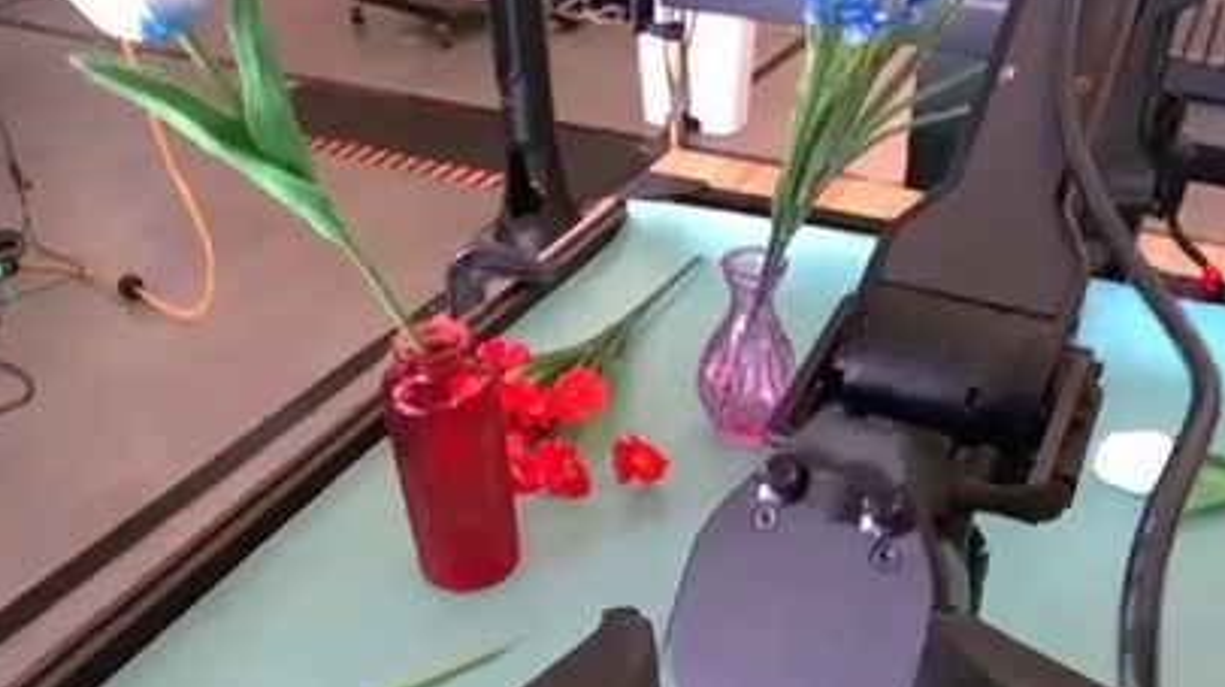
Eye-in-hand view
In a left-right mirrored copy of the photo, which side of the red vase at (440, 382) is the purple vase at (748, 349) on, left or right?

left

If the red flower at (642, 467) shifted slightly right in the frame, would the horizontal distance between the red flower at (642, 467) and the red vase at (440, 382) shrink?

no

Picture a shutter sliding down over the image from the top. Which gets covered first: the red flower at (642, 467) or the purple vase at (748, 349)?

the purple vase

